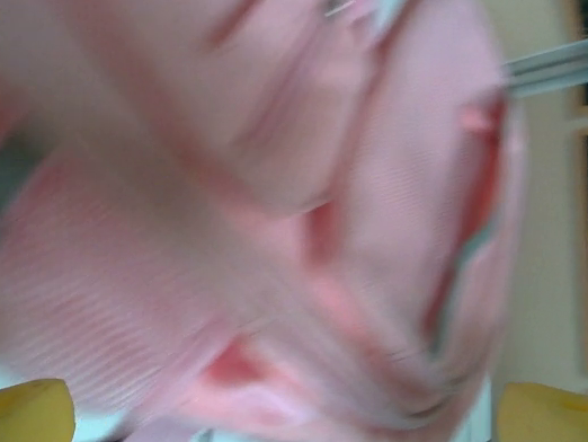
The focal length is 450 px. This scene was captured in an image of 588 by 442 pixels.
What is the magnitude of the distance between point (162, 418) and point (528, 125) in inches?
26.35

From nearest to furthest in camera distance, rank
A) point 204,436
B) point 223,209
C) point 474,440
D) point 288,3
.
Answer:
point 223,209 → point 288,3 → point 204,436 → point 474,440

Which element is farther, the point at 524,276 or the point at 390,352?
the point at 524,276

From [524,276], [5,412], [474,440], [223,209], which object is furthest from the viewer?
[524,276]

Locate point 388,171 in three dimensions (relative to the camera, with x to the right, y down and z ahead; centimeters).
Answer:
(4.3, -2.2, 20.6)

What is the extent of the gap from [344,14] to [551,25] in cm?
52.3

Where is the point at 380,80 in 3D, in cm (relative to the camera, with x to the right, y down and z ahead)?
(4.0, -6.5, 21.0)

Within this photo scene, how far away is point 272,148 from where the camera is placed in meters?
0.16

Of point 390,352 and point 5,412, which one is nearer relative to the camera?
point 5,412

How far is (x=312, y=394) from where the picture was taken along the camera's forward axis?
0.545ft

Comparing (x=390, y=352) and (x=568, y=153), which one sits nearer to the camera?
(x=390, y=352)

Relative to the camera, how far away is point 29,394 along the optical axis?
79 millimetres

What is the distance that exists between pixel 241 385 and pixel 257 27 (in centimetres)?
12.2

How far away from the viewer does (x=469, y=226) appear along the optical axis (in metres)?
0.26

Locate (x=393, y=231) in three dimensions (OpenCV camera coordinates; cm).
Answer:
(4.5, 0.5, 20.3)

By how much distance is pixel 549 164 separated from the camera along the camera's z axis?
2.112ft

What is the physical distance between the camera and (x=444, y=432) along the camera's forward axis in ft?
0.79

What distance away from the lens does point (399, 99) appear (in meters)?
0.22

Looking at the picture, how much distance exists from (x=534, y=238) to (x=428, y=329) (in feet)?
1.64

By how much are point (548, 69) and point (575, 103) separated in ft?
0.20

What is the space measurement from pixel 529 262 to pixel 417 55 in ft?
1.61

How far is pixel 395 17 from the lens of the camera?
0.24 metres

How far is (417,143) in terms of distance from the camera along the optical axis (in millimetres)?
232
